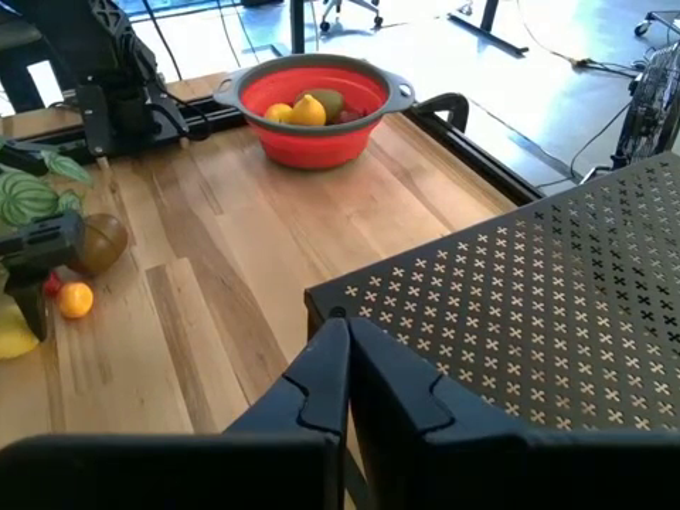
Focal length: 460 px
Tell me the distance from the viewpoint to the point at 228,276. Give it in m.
about 0.454 m
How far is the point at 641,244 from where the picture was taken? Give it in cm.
about 30.0 cm
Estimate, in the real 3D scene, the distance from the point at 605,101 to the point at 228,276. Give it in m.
about 2.886 m
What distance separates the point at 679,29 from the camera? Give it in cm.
about 292.7 cm
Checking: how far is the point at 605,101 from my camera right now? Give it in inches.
about 105.5 in
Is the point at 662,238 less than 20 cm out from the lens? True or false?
false
